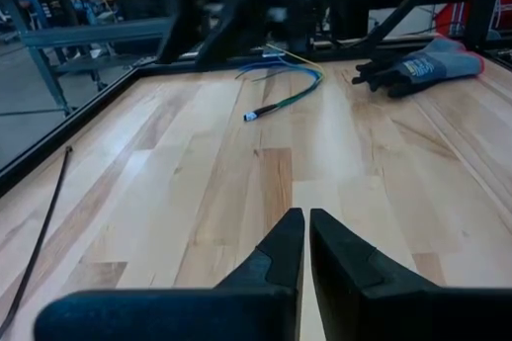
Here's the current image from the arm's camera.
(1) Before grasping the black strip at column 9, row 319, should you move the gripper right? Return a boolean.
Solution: false
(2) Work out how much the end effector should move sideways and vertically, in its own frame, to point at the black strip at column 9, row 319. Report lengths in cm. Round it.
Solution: left 22 centimeters, down 14 centimeters
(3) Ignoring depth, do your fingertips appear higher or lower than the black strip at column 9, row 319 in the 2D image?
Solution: higher
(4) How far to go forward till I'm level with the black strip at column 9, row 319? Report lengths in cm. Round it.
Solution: 9 centimeters
